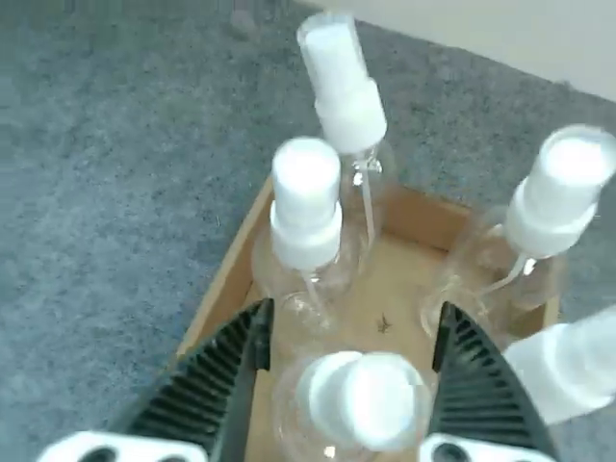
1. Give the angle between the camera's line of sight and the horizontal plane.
64°
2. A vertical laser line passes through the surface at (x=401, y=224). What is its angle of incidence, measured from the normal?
81°
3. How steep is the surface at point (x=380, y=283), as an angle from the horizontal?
1°
